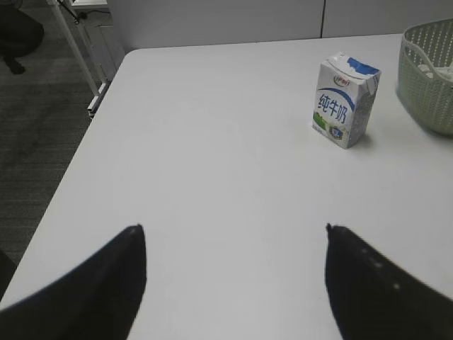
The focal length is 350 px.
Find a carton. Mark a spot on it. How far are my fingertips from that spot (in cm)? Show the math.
Where the fingertips would meet: at (233, 250), depth ~ 12.0 cm
Carton: at (347, 88), depth ~ 40.1 cm
Ahead = object depth - fingertip depth = 40.1 - 12.0 = 28.1 cm
Right of the fingertips ~ 13.6 cm
Down from the fingertips ~ -11.1 cm
Total distance = sqrt(ahead**2 + right**2 + down**2) = sqrt(28.1**2 + 13.6**2 + (-11.1)**2) = 33.1 cm
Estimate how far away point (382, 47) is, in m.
0.61
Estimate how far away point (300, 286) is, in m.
0.34
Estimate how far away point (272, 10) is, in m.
0.63
